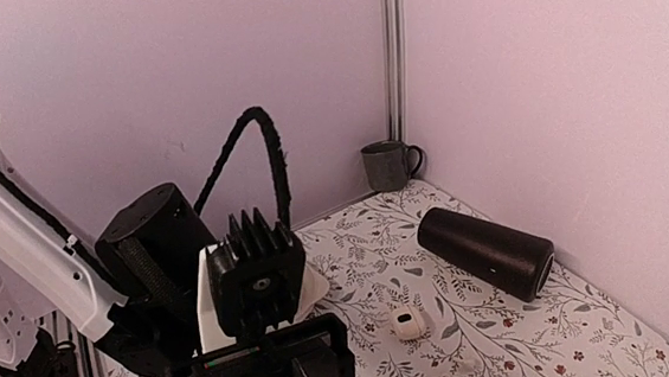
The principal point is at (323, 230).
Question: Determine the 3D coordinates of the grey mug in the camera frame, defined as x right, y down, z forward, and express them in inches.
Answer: [5.4, -5.1, 31.5]

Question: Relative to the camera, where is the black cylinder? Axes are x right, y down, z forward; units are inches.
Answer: [9.4, 1.2, 21.9]

